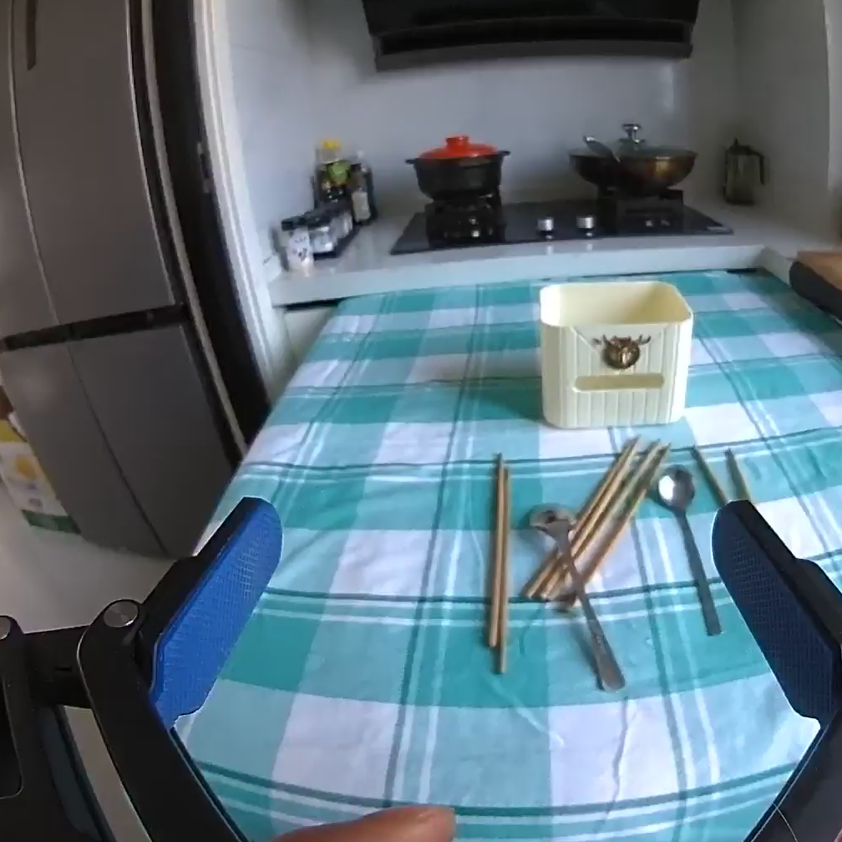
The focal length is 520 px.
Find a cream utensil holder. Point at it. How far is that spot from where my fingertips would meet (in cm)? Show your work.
Where the fingertips would meet: pixel (492, 491), depth ≈ 13.1 cm
Cream utensil holder: pixel (616, 344), depth ≈ 50.8 cm
Forward = object depth - fingertip depth = 50.8 - 13.1 = 37.7 cm
Right of the fingertips ≈ 12.3 cm
Down from the fingertips ≈ -4.7 cm
Total distance = √(forward² + right² + down²) = √(37.7² + 12.3² + (-4.7)²) = 39.9 cm
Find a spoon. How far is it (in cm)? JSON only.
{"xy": [555, 521], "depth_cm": 43.7}
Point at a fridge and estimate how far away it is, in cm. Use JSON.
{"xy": [105, 296], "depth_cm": 90.3}
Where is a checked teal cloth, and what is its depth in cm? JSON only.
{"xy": [361, 695], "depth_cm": 29.2}
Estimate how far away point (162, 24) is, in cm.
64.9
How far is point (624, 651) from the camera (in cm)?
31.2
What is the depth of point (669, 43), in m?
1.172
